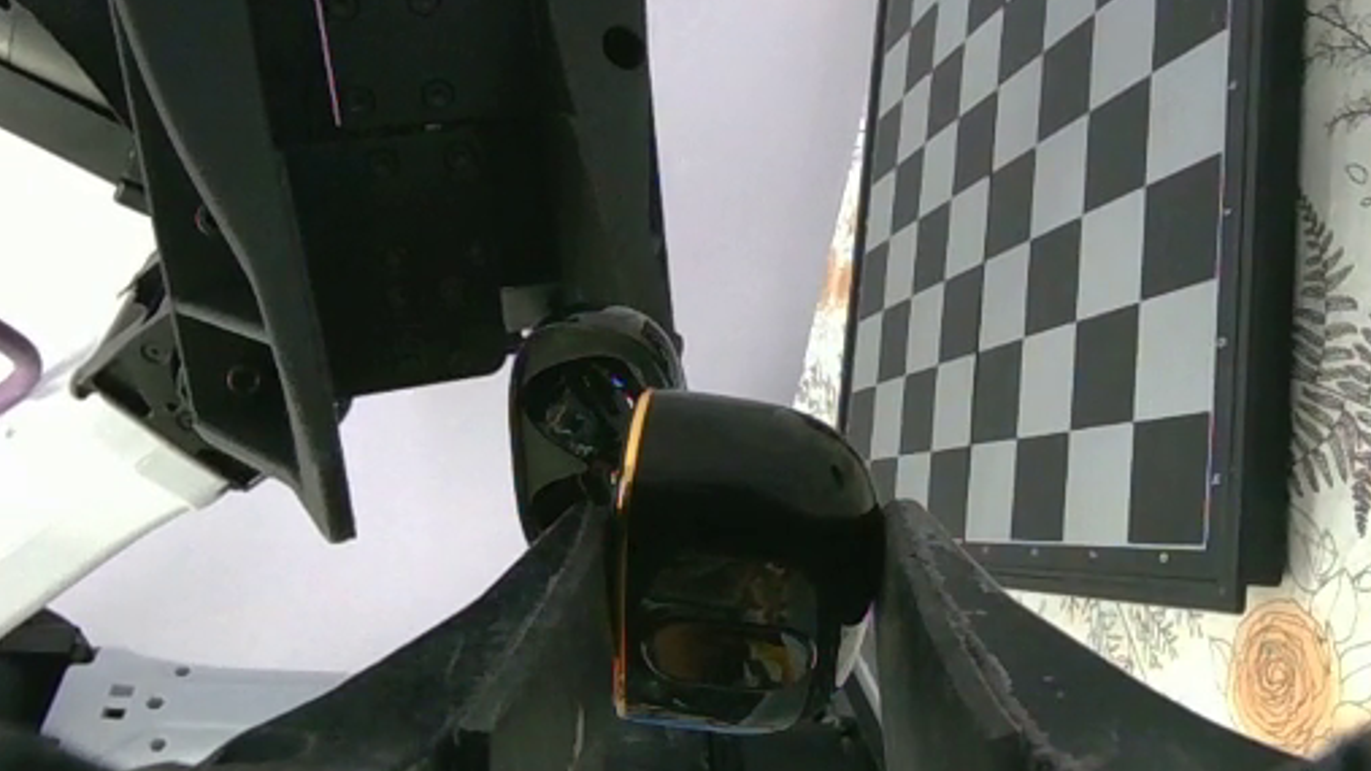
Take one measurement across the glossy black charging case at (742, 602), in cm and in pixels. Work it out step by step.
Actual span: about 3.9 cm
Opposite edges: (731, 730), (760, 404)
Span in pixels = sqrt((760 - 731)^2 + (730 - 404)^2) = 327 px
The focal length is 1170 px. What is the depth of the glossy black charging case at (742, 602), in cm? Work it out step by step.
Depth = focal length * actual span / span in pixels = 1170 * 3.9 / 327 = 14.0 cm
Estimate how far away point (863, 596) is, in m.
0.13
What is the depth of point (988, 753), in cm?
7.3
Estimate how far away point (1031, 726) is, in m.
0.08
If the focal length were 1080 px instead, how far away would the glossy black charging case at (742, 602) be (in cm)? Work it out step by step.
Depth = focal length * actual span / span in pixels = 1080 * 3.9 / 327 = 12.9 cm
